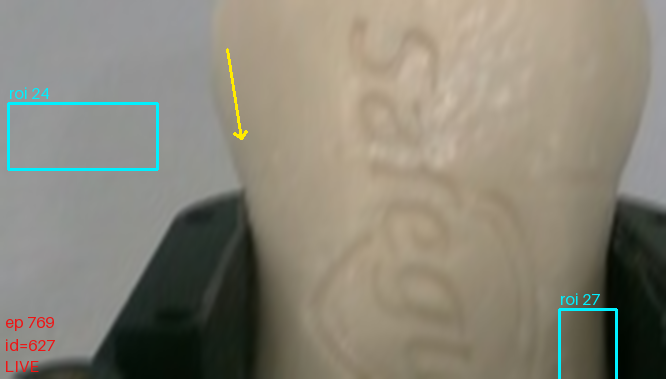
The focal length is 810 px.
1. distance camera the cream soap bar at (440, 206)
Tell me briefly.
Approximately 7.3cm.
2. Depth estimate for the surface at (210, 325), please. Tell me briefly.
About 7.4cm from the camera.
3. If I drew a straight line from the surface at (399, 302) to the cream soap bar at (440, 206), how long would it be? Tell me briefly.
Around 1.0cm.
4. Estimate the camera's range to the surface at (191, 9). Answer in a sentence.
I'd estimate 13.9cm.
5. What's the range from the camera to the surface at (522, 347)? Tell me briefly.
Depth: 7.2cm.
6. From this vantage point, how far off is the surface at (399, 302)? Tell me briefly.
Roughly 7.3cm from the viewpoint.
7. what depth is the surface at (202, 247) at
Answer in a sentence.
I'd estimate 8.8cm.
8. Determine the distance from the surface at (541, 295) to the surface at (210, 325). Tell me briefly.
~3.1cm
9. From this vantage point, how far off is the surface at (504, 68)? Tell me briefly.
Somewhere near 7.5cm.
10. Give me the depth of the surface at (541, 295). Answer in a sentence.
I'd say 7.4cm.
